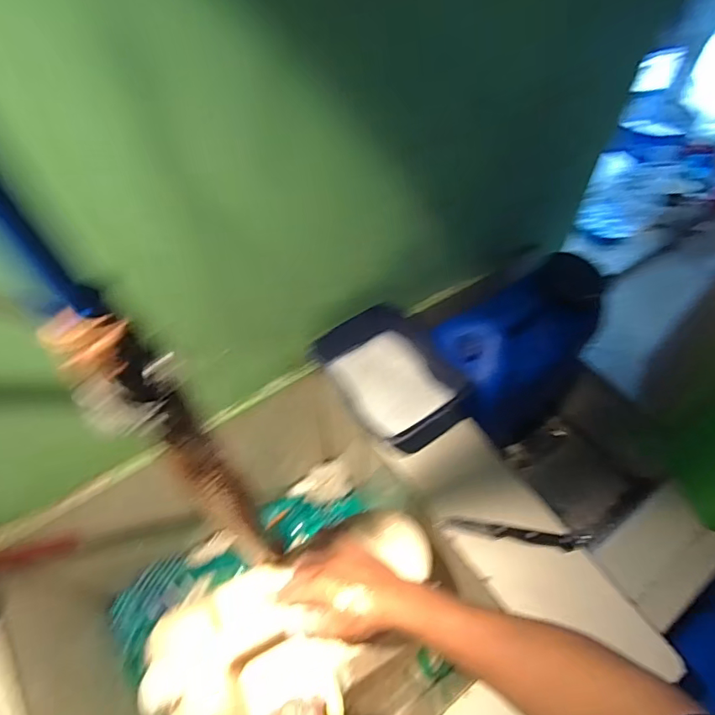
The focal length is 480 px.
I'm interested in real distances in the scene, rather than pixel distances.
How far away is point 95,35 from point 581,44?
2.349ft

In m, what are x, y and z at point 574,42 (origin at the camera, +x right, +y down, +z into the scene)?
(0.348, -0.492, 0.754)

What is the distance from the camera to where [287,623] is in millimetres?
600

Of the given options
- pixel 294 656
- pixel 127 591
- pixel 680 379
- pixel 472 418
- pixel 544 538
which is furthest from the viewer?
pixel 127 591

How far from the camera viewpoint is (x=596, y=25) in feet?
2.448

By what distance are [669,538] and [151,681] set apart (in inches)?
30.49

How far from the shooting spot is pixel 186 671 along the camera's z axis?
0.538m

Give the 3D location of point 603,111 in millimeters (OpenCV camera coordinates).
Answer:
(444, -433, 841)

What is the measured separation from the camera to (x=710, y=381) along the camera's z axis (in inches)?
29.10

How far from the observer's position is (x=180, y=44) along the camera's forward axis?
0.421 m

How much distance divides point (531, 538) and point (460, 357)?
0.273m

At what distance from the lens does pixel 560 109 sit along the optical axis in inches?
31.97

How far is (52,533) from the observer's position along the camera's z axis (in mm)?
668

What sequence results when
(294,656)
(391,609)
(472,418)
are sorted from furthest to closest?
1. (472,418)
2. (294,656)
3. (391,609)

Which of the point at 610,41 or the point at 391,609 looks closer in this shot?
the point at 391,609

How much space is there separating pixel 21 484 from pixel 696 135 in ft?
4.487

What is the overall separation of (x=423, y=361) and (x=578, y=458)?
588 mm

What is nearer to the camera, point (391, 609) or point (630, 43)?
point (391, 609)

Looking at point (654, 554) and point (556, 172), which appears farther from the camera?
point (556, 172)

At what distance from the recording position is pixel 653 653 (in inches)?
20.57

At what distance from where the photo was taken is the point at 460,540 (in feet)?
2.011

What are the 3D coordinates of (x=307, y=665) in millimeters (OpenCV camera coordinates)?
(-54, 358, 543)

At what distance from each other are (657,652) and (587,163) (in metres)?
0.809
